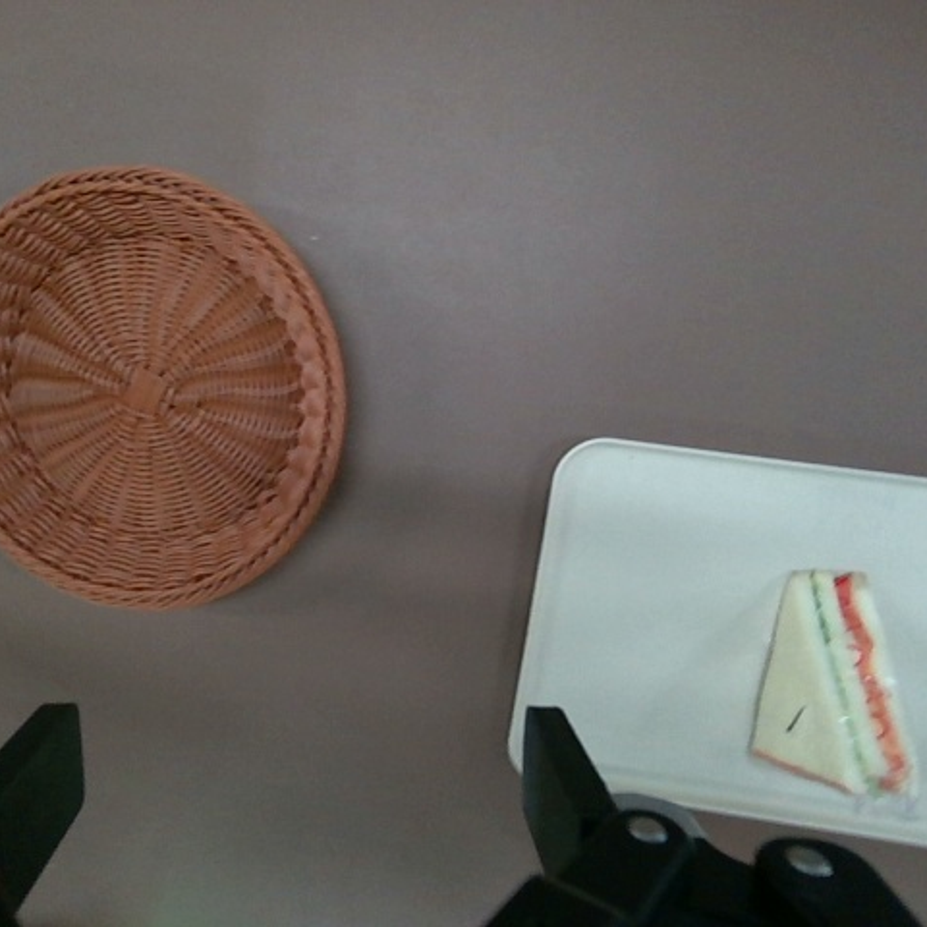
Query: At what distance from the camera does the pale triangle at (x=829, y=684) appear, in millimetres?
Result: About 472 mm from the camera.
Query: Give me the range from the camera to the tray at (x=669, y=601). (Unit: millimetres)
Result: It's about 535 mm away.
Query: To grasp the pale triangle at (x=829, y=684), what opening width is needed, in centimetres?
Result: It's about 8.0 cm across.
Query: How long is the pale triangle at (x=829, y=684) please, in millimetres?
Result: 143 mm.
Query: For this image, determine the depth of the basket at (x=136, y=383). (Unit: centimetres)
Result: Around 53.2 cm.
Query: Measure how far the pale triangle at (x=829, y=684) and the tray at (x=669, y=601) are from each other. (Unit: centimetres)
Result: Around 10.8 cm.
